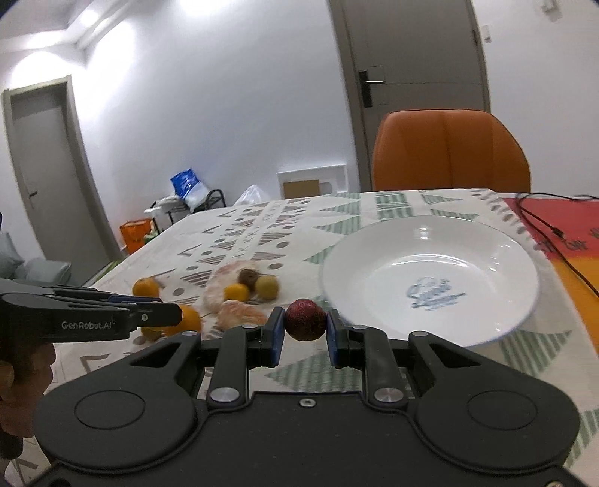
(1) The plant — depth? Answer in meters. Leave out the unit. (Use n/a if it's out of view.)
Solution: n/a
(2) Give a pixel on a white plate, and its distance along the optical axis in meters. (Use n/a if it's out of view.)
Solution: x=431, y=277, 0.27 m
(3) Quick check: how far is the point at x=148, y=65 from the dark red round fruit @ x=306, y=319? Answer in meters. Leave out the unit. (Use n/a if it's out of view.)
Solution: 2.46
